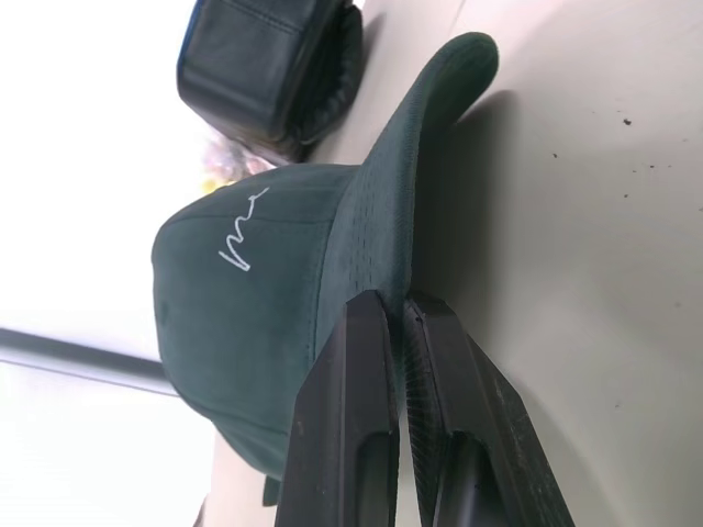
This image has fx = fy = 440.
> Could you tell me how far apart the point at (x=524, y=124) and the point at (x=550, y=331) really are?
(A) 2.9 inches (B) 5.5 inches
(A) 2.9 inches
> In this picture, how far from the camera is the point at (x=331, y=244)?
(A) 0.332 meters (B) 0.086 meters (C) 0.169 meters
(C) 0.169 meters
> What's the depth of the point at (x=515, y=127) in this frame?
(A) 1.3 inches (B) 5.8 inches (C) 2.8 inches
(B) 5.8 inches
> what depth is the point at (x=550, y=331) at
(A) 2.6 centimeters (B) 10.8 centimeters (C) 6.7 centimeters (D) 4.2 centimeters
(B) 10.8 centimeters
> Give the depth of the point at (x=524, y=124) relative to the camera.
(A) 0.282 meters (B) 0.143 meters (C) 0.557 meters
(B) 0.143 meters
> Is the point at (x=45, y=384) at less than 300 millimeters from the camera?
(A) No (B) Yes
(A) No
